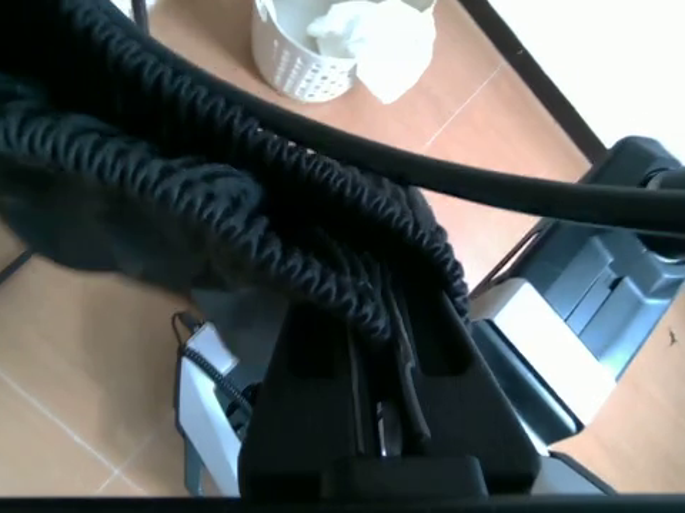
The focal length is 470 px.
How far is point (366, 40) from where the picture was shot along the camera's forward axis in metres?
1.025

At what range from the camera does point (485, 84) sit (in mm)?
1523

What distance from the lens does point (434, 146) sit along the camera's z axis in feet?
4.741

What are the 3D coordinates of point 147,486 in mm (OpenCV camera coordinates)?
(-470, 556, 1096)

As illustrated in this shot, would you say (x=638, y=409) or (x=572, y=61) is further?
(x=638, y=409)

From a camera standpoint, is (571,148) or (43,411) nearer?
(43,411)

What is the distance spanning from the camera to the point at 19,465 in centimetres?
102.3

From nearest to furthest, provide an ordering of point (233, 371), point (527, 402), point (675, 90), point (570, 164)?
1. point (527, 402)
2. point (233, 371)
3. point (675, 90)
4. point (570, 164)

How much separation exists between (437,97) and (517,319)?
119.4 centimetres

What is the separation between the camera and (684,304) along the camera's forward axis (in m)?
1.822

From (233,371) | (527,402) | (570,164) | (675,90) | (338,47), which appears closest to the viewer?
(527,402)

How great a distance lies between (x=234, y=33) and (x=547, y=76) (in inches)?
39.27

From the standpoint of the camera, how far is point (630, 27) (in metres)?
1.288

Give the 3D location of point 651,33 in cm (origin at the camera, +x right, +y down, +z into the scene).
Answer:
(82.8, -60.1, 127.1)

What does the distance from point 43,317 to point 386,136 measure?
103.0 cm

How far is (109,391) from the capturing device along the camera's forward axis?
109.7 cm

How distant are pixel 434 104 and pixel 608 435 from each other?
1.298 m

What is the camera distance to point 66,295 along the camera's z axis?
108.5cm

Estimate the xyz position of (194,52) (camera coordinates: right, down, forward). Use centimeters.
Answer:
(-39.8, -55.3, 123.2)

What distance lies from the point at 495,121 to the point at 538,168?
21.4 centimetres

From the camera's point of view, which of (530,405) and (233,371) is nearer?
(530,405)

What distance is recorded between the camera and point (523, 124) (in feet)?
5.099

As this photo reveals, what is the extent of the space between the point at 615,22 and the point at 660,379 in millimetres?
1271
